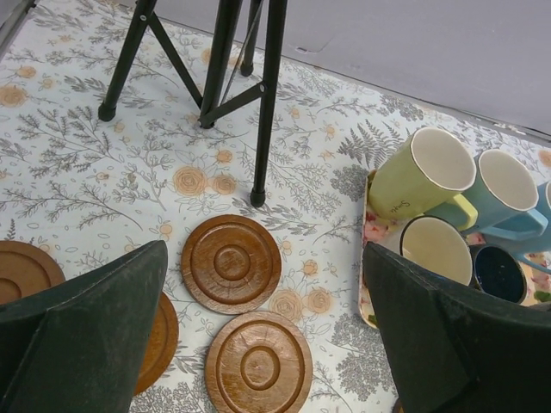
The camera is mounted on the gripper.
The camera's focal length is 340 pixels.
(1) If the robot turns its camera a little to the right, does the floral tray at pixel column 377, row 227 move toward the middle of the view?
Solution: yes
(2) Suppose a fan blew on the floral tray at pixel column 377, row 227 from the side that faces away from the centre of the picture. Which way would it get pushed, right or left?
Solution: left
